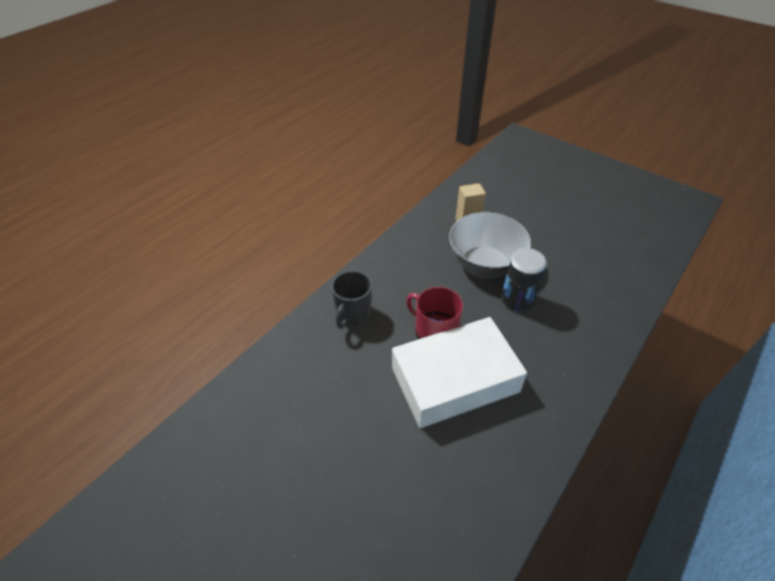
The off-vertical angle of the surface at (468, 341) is 90 degrees.
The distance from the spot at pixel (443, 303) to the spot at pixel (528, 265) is 17.5cm.
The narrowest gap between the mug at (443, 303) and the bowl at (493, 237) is 9.9cm.
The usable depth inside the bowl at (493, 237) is 7.1cm.
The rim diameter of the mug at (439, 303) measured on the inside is 8.2cm.
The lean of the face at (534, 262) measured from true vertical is 90 degrees.
